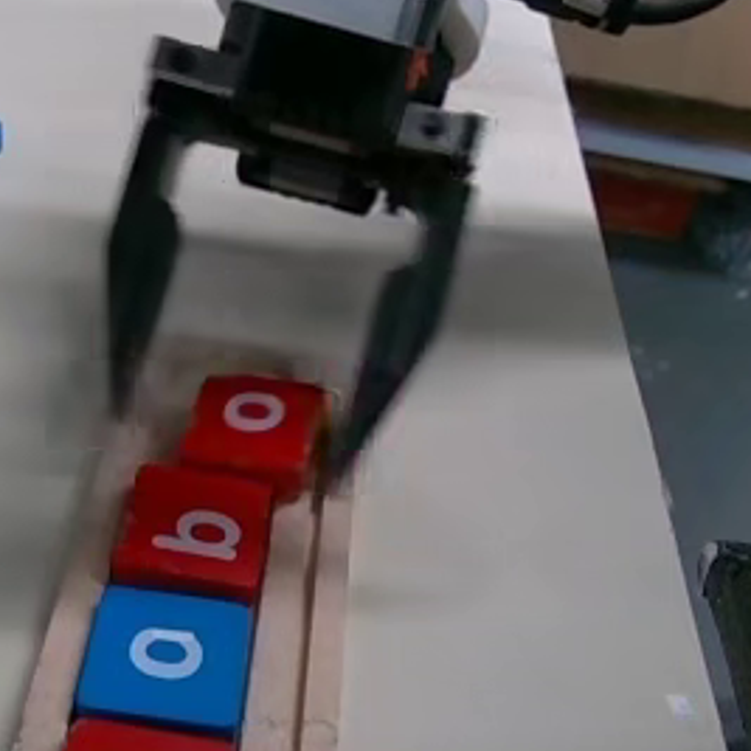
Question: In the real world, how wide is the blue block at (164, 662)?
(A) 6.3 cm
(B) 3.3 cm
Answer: B

